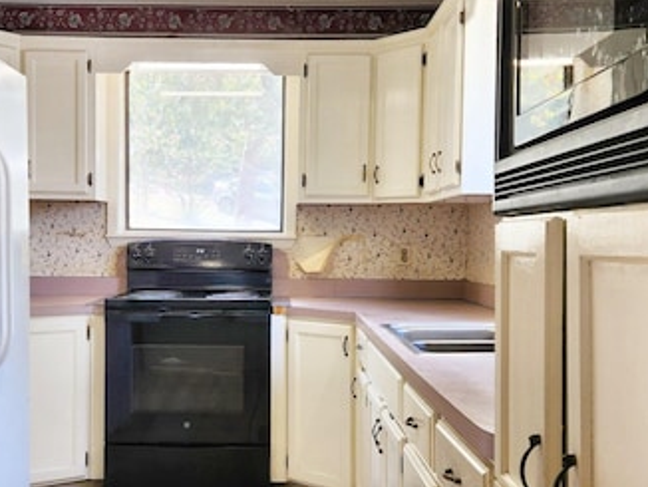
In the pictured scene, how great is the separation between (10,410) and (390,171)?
1.97m

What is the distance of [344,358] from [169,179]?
53.8 inches

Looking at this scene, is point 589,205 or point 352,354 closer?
point 589,205

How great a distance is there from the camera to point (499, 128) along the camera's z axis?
51.7 inches

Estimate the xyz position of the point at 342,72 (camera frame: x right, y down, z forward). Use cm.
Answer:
(8, -80, 376)

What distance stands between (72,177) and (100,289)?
63 centimetres

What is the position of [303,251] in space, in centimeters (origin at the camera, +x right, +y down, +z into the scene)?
(-11, 4, 407)

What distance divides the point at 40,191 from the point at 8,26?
92 centimetres

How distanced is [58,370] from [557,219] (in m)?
2.87

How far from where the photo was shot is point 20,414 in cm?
275

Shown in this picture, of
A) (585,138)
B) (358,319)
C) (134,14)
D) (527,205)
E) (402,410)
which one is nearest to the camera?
(585,138)

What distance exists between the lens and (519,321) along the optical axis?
1163mm

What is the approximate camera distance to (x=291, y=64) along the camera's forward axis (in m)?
3.76

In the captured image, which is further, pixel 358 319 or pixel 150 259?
pixel 150 259

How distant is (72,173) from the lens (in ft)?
12.0

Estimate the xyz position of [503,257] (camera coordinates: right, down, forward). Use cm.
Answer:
(27, 2, 125)

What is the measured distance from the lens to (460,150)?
9.43 ft

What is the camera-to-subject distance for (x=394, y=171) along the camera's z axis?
3670mm

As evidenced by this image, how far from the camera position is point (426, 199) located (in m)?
3.50

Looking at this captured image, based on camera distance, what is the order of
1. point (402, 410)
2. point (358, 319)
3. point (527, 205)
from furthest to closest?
point (358, 319) > point (402, 410) > point (527, 205)

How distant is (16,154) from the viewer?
270 cm

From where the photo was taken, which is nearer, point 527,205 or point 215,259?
point 527,205

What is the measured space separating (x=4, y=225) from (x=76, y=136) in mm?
1223
